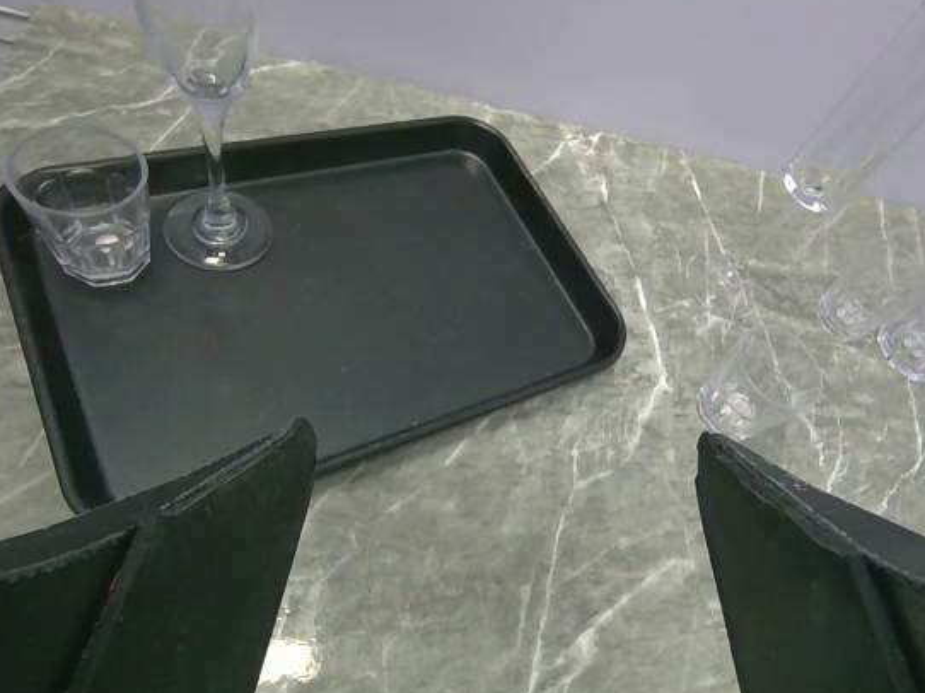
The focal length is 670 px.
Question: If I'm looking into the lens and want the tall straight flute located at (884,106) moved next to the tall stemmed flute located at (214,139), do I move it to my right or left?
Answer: right

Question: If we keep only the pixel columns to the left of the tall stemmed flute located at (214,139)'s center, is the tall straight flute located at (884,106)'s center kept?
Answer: no

